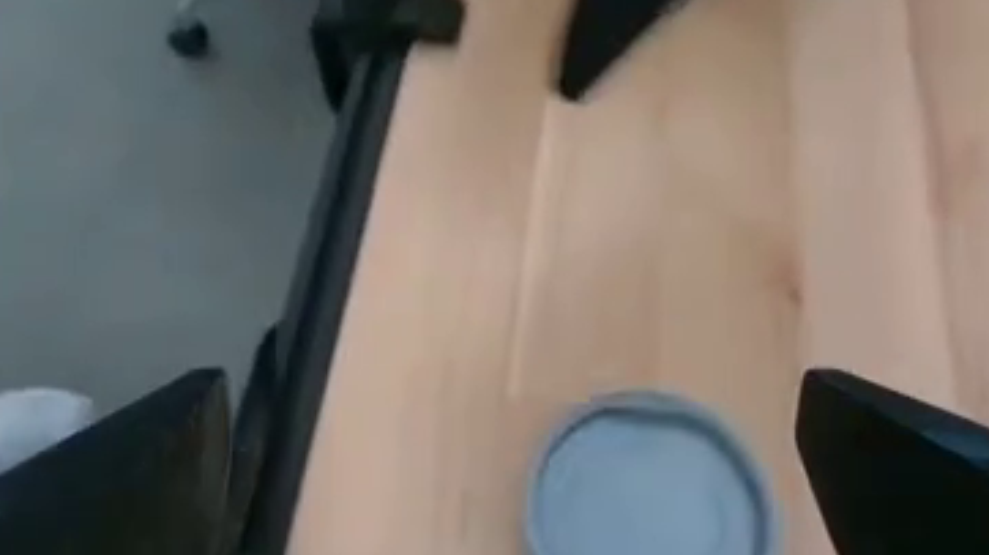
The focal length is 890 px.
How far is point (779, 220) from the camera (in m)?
0.309
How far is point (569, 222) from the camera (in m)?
0.314
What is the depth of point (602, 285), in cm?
30.0
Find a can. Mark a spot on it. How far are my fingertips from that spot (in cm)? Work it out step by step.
Where the fingertips would meet: at (529, 401), depth ≈ 10.9 cm
Can: at (651, 518), depth ≈ 23.4 cm
Forward = object depth − fingertip depth = 23.4 − 10.9 = 12.5 cm
Right of the fingertips ≈ 4.5 cm
Down from the fingertips ≈ 5.2 cm
Straight-line distance = √(forward² + right² + down²) = √(12.5² + 4.5² + 5.2²) = 14.3 cm
